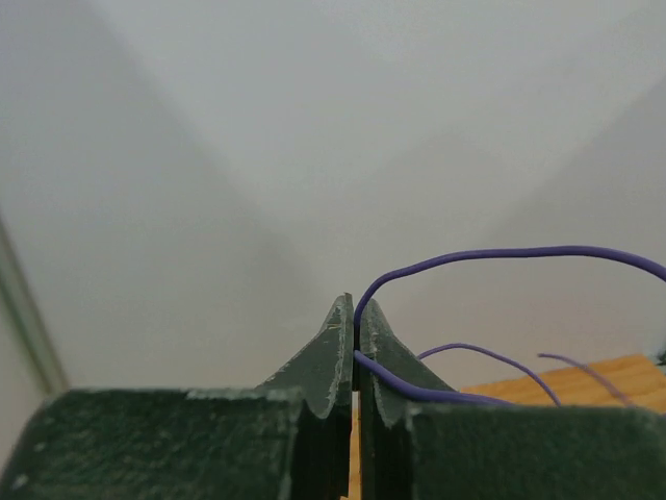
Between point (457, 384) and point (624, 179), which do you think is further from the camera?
point (457, 384)

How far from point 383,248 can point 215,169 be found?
0.865 ft

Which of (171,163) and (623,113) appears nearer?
(171,163)

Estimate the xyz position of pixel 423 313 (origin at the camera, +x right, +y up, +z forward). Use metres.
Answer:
(0.154, -0.107, 0.758)

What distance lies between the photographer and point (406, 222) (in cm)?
65.5

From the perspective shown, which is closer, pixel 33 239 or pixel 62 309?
pixel 33 239

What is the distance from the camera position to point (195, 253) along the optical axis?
60.9cm

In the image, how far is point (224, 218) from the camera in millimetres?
591

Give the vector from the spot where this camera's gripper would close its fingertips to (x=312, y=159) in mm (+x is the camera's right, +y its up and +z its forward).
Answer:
(-33, 133, 425)

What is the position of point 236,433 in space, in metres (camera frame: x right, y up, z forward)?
(-0.007, -0.013, 0.033)

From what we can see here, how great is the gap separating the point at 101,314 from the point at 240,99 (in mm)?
350

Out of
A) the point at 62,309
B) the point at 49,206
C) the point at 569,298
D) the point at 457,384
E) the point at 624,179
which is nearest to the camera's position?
the point at 49,206

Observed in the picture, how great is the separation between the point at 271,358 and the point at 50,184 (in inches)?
15.50

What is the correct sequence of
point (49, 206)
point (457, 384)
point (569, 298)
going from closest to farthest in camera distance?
point (49, 206) < point (569, 298) < point (457, 384)

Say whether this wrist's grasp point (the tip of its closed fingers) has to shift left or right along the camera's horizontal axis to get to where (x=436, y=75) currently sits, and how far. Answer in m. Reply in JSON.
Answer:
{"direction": "right", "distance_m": 0.120}

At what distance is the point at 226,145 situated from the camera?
541 millimetres

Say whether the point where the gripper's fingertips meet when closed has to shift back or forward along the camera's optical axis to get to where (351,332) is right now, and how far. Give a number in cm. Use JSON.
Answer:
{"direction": "back", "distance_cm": 3.9}

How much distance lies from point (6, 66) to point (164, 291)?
305mm

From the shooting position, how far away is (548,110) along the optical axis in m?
0.61

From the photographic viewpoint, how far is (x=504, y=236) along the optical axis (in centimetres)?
71.0

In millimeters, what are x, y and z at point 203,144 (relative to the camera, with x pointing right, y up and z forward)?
(-150, 123, 536)

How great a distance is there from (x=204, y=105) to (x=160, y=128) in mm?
55

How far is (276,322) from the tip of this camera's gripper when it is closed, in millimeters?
565

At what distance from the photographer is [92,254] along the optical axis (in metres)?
0.58

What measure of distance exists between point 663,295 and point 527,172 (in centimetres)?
50.4

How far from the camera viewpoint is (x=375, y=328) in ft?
0.36

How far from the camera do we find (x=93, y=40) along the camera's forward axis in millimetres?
458
